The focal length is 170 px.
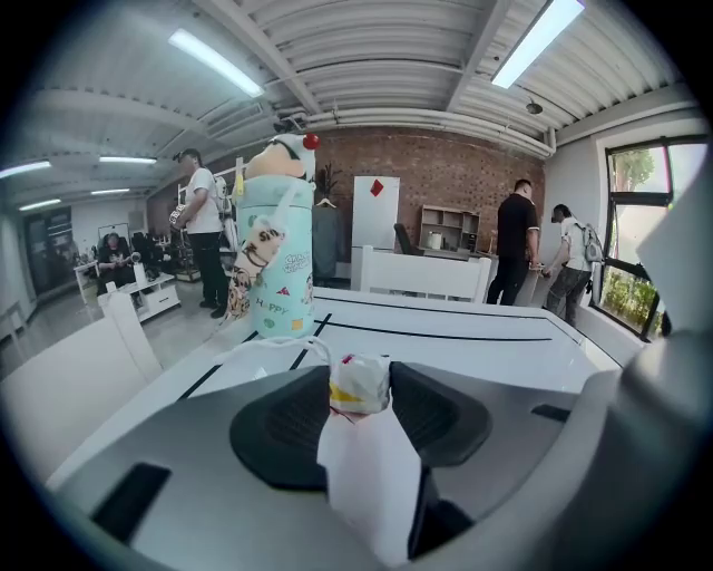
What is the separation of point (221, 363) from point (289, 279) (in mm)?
111

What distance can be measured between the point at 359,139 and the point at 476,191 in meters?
1.95

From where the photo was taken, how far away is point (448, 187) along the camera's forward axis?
6.993ft

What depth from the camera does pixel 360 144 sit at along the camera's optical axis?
7.038ft

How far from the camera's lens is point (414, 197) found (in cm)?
226.7

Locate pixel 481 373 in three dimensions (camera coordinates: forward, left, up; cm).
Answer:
(13.9, -12.8, -9.4)

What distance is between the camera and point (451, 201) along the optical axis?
2.18 m

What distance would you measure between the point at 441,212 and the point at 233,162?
13.170 ft

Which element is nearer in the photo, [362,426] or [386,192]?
[362,426]

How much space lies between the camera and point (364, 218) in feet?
6.28

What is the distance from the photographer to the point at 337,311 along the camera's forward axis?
0.829 ft

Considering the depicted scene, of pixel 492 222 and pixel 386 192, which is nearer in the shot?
pixel 386 192

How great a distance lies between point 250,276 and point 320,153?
3.02 metres

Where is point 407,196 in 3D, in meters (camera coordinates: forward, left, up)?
(2.285, -0.728, 1.274)

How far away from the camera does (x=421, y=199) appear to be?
2254mm

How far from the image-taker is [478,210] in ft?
7.01
